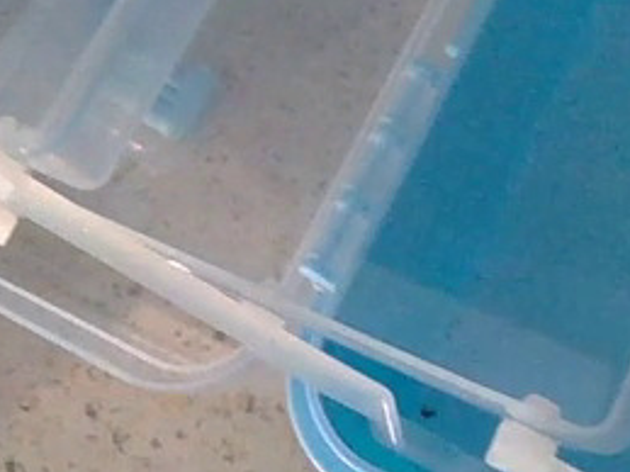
pixel column 113, row 409 depth (from camera):
25.5 centimeters
depth at pixel column 25, row 392:
26.3 centimeters
range pixel column 521, row 96 to pixel column 239, row 186:
8.2 centimeters
pixel column 256, row 215 depth estimate:
26.7 centimeters
depth of pixel column 239, row 186:
27.1 centimeters
pixel column 560, row 254 range from camera:
24.2 centimeters
pixel column 108, row 390 camera distance:
25.8 centimeters
viewer distance to pixel column 521, row 96:
25.9 centimeters
